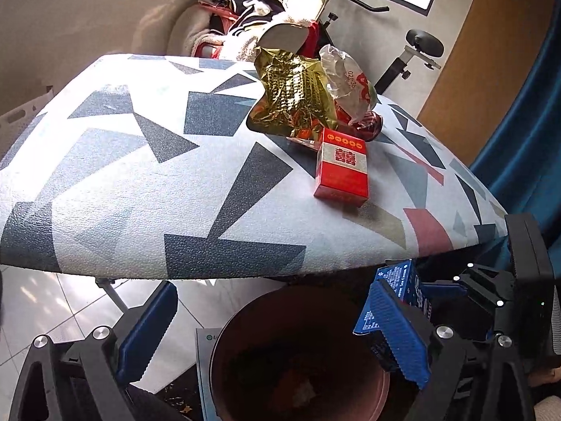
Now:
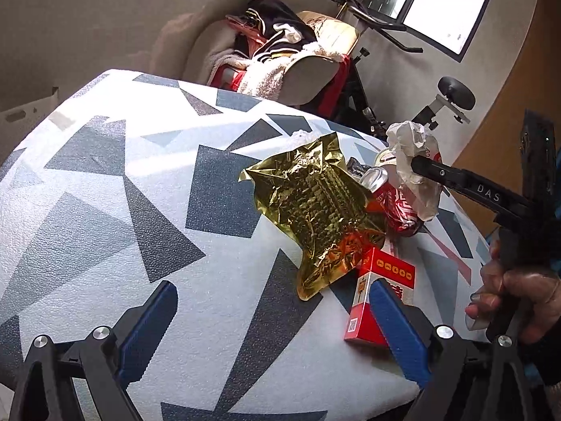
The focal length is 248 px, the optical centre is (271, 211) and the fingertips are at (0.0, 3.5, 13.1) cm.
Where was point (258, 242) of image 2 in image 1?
[239, 138]
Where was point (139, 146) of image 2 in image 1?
[142, 96]
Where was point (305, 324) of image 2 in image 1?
[279, 183]
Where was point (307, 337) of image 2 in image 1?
[281, 192]
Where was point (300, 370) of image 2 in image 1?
[278, 212]
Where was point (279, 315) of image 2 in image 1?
[257, 177]
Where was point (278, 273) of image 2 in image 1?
[255, 154]
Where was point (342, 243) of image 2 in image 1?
[308, 127]
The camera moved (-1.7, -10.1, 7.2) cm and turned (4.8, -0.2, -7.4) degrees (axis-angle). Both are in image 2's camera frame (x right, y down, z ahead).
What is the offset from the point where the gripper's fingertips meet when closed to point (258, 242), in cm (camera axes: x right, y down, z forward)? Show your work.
Same point in image 1: (239, 138)
Lens distortion: small
With the camera's turn undone = (239, 138) rotated by (-4.8, 0.2, 7.4) degrees = (249, 157)
Parallax in y = 157 − 242 = -85 px
Pixels from centre = 157 − 211 = -54 px
Depth = (focal length × move down − pixels from centre × move ahead) ÷ parallax = (248 × (-10.1) − (-54) × 7.2) ÷ (-85) = (-2504.8 − (-388.8)) ÷ (-85) = -2116 ÷ (-85) = 24.9 cm
Right of the camera = (x − centre x) × depth ÷ focal length = (258 − 271) × 24.9 ÷ 248 = -1.3 cm
Down from the camera = (y − centre y) × depth ÷ focal length = (242 − 211) × 24.9 ÷ 248 = 3.1 cm
Offset = (right, down, depth) − fingertips = (-1.3, 3.1, 24.9) − (0.0, 3.5, 13.1) = (-1.3, -0.4, 11.8) cm
Would closing now pinch that exact spot? no
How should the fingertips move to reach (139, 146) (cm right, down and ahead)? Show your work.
Same point in image 1: (142, 96)
Lens distortion: too large to triangulate
Depth by eye ≈ 27.5 cm
Right of the camera ≈ -16.7 cm
Down from the camera ≈ -8.2 cm
Offset = (right, down, depth) − fingertips = (-16.7, -8.2, 27.5) − (0.0, 3.5, 13.1) = (-16.7, -11.7, 14.4) cm
Would closing now pinch that exact spot? no
